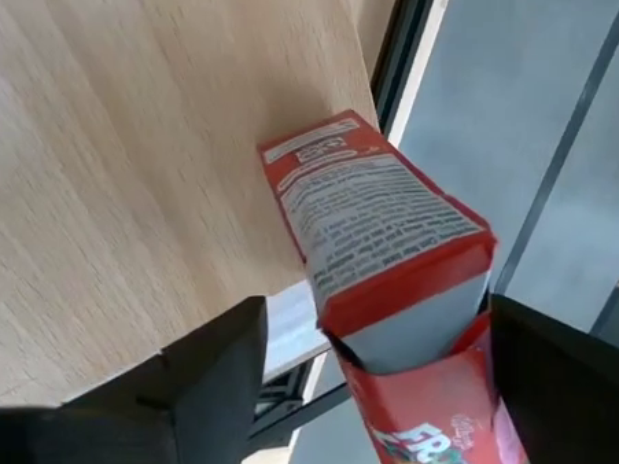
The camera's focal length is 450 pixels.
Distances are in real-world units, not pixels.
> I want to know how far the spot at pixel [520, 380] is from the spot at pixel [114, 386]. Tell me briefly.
Close to 0.072 m.
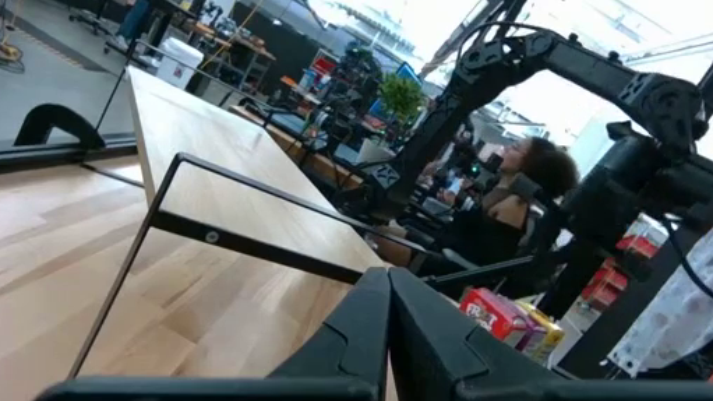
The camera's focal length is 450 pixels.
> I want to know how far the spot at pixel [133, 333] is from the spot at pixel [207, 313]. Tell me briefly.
Close to 0.088 m.
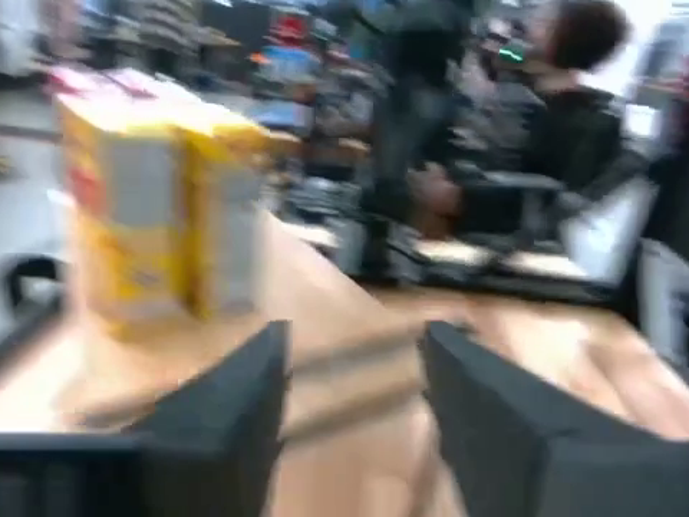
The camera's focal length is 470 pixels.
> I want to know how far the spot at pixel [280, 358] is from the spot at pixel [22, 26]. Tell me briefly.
Close to 5.564 m.
